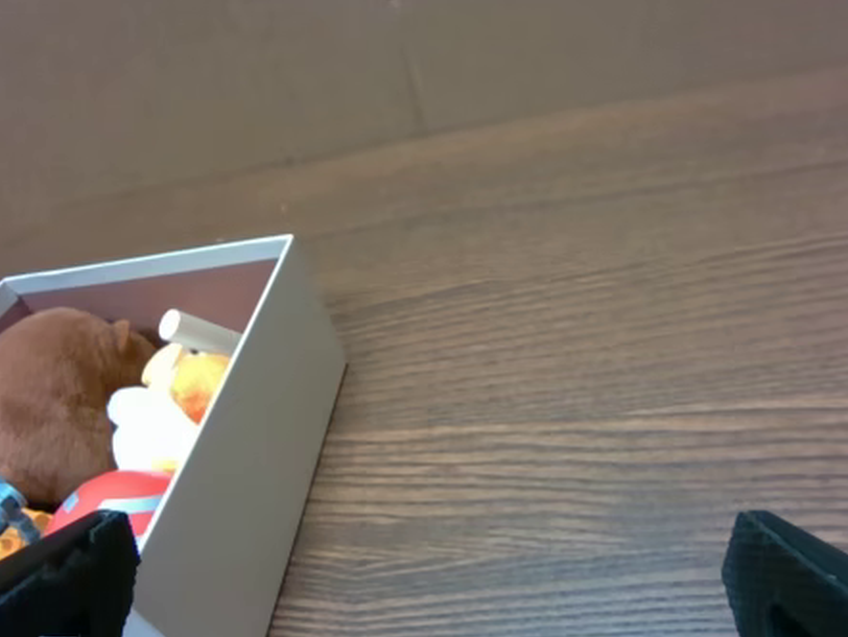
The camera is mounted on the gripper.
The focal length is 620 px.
the brown plush left-right offset (m; use signs: + is left) ... 0.192
the brown plush range from camera (m) ... 0.297
